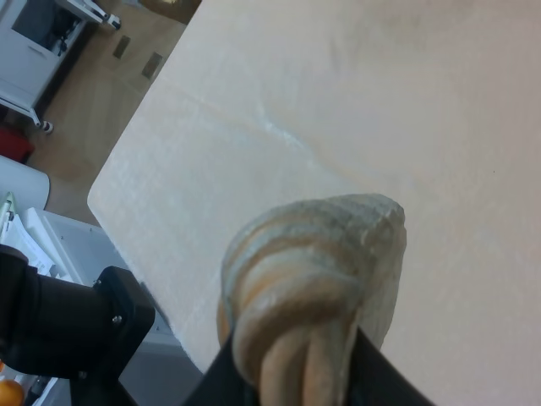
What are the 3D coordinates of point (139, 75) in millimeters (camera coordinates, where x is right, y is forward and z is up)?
(-639, 2544, 646)

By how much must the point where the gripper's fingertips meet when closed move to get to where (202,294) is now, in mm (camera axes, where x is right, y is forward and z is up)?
(-72, 403, -60)

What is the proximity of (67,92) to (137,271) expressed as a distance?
2770mm

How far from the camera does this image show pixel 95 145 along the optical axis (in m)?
2.591

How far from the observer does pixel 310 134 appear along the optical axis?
50.0cm

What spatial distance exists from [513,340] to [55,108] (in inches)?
131.20

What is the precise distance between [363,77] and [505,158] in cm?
16.2

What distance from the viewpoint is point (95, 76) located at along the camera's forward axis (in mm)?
2880

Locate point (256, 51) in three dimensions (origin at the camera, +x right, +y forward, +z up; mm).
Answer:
(-14, 604, 183)

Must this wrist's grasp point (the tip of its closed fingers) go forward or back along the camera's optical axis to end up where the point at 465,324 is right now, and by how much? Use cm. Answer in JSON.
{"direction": "forward", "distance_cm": 23.1}

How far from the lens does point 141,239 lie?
623 millimetres

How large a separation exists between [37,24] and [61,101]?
18.10 inches

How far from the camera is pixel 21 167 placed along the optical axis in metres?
2.755

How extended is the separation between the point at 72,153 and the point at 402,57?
8.392ft

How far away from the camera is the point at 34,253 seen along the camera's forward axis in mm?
1565

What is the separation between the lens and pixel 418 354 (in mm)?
364

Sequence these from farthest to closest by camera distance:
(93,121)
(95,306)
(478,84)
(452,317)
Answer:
(93,121), (95,306), (478,84), (452,317)

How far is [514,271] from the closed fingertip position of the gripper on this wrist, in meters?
0.274

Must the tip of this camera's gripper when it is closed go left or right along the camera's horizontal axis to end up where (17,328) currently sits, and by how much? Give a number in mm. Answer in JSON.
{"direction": "left", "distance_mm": 229}

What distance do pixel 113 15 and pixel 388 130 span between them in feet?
9.555

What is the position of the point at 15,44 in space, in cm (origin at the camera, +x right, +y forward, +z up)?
(-146.9, 298.8, 93.8)

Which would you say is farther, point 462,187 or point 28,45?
point 28,45

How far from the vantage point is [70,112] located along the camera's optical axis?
2934 millimetres

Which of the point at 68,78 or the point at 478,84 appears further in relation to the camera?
the point at 68,78

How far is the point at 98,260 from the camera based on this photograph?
1569 mm

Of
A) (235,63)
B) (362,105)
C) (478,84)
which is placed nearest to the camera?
(478,84)

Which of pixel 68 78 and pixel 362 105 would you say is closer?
pixel 362 105
